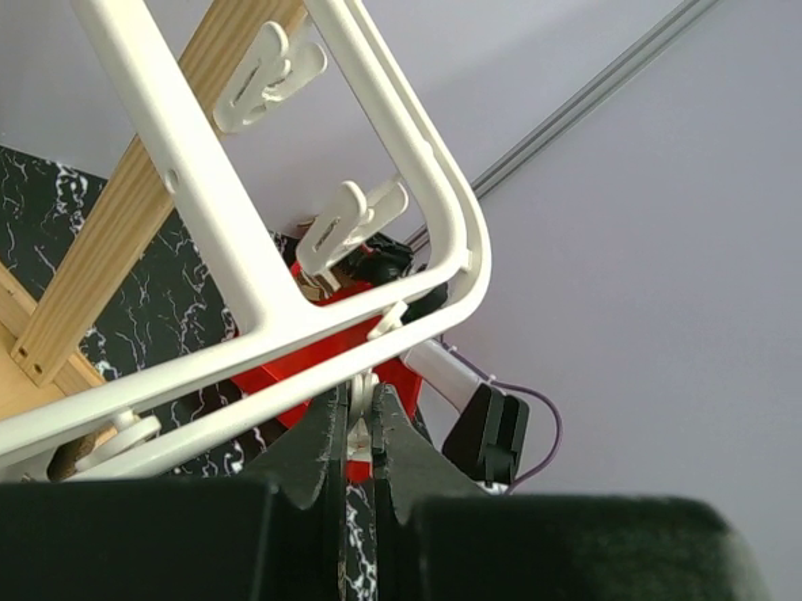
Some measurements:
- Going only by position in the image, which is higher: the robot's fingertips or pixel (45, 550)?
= the robot's fingertips
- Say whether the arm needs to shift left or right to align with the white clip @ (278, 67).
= left
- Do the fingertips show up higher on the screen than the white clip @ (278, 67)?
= no
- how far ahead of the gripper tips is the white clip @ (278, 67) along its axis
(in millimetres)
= 127
